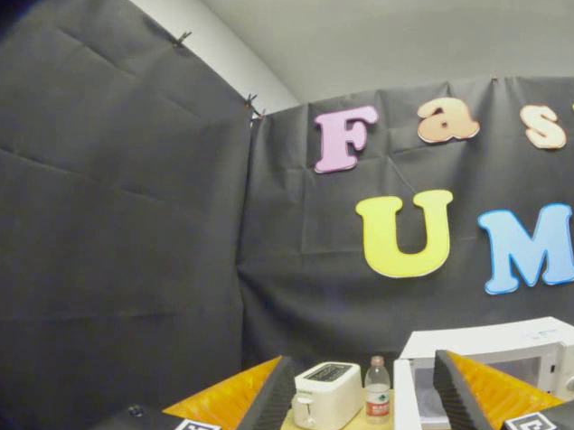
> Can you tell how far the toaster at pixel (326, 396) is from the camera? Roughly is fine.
about 55 centimetres
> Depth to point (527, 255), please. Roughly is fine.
about 69 centimetres
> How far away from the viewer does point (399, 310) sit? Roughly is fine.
about 84 centimetres
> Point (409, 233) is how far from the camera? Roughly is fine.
about 92 centimetres
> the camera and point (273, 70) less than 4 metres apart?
yes
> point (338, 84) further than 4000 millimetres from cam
no
